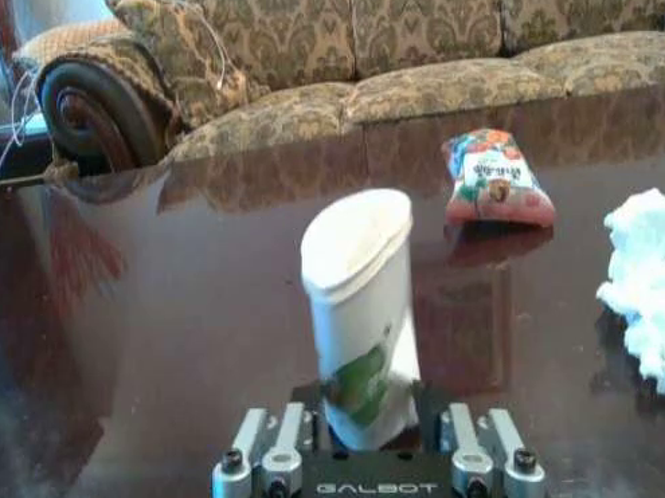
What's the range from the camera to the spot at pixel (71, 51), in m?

1.175

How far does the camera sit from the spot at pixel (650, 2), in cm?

141.1

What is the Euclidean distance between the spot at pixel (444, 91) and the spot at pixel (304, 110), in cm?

37.6

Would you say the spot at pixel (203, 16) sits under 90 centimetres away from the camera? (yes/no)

No

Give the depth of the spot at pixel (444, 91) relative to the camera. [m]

1.089

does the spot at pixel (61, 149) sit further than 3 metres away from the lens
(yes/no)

No

